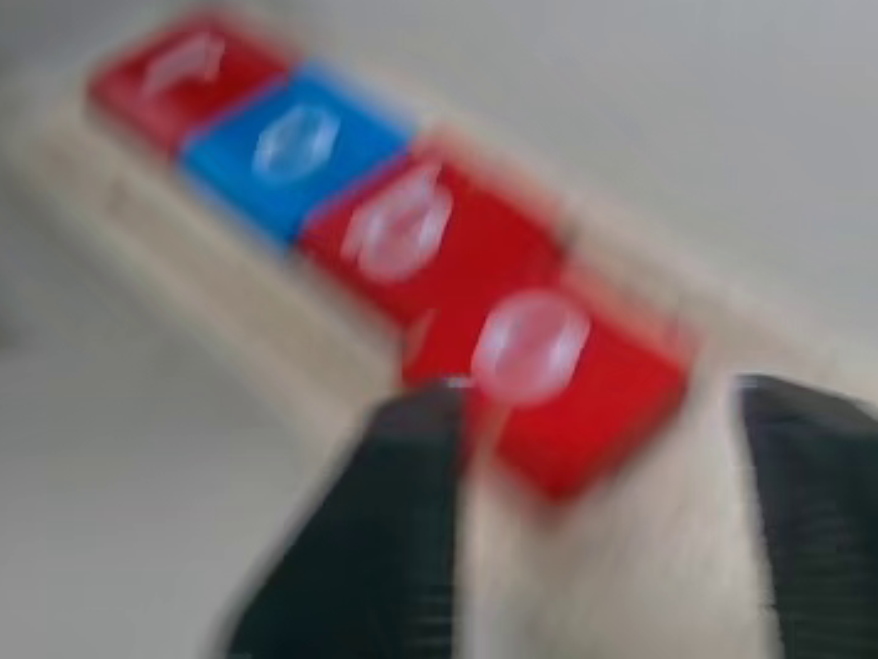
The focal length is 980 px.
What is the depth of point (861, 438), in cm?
7.8
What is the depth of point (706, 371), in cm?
13.6
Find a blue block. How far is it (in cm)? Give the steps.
Position in the image: (292, 149)
Edge pixels: (228, 203), (362, 93)
Size in pixels = √((362 − 228)² + (203 − 93)²) = 173 px
True size ≈ 3.0 cm
Depth = focal length × true size ÷ size in pixels = 980 × 3.0 ÷ 173 = 17.0 cm
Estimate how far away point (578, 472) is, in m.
0.121
